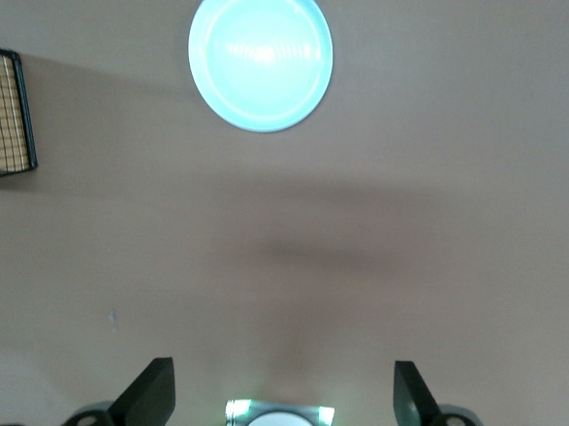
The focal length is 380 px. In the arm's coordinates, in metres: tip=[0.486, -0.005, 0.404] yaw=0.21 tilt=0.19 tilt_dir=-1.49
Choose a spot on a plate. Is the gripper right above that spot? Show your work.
Plate: pixel (262, 57)
Spot straight below the gripper: (309, 190)
Offset right in the picture ≈ -0.060 m
Offset up in the picture ≈ 0.180 m
Picture right, in the arm's axes = (cos(yaw), sin(yaw)) = (cos(0.21), sin(0.21)) = (0.978, 0.208)
Picture up, in the arm's axes = (-sin(yaw), cos(yaw)) = (-0.208, 0.978)
Move = offset right × picture right + offset up × picture up = -0.060 × (0.978, 0.208) + 0.180 × (-0.208, 0.978) = (-0.096, 0.164) m
Goal = tip + move = (0.486, -0.005) + (-0.096, 0.164) = (0.390, 0.159) m
Distance to move = √((-0.096)² + 0.164²) = 0.190 m
Lined up (within 0.02 m)? 0.190 ≥ 0.02, so no
